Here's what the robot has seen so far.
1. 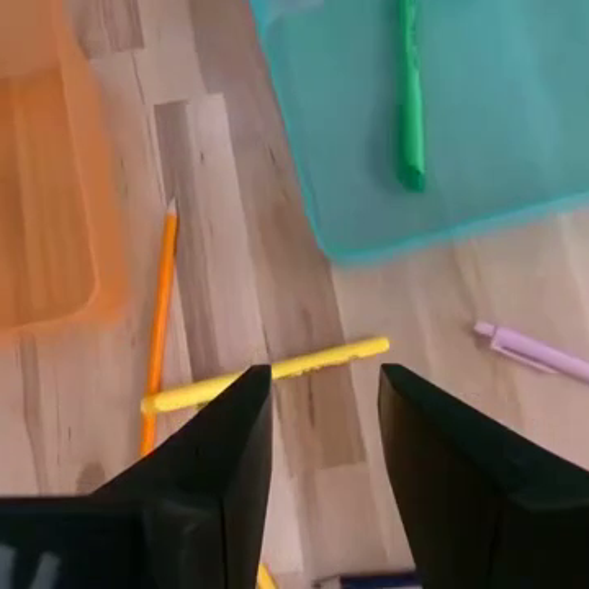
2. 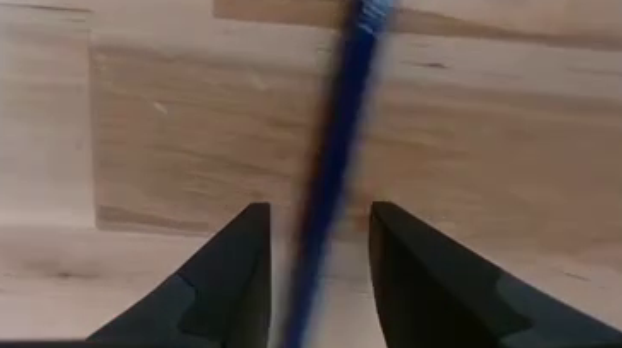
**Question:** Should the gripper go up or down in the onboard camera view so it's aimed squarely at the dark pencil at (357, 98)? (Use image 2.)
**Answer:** Up from the camera's view.

